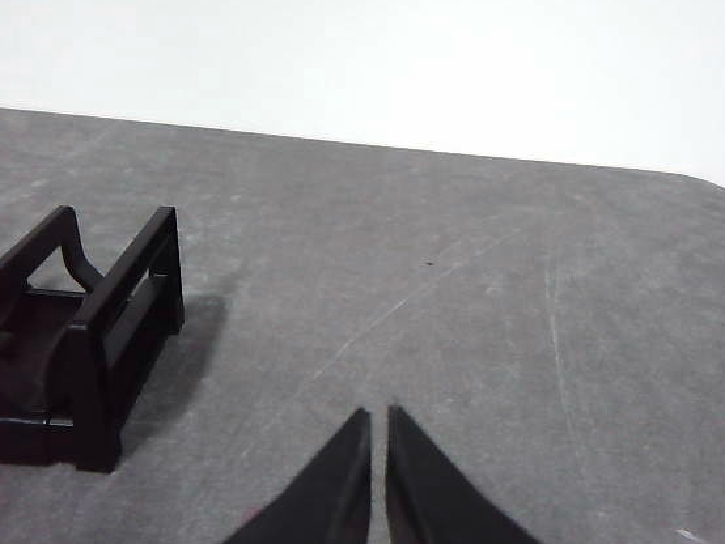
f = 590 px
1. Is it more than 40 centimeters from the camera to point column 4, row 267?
No
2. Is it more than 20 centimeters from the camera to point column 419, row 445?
No
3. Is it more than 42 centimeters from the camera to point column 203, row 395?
No
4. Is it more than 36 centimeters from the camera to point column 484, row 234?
Yes
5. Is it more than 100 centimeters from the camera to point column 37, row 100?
No
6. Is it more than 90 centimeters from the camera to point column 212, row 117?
No
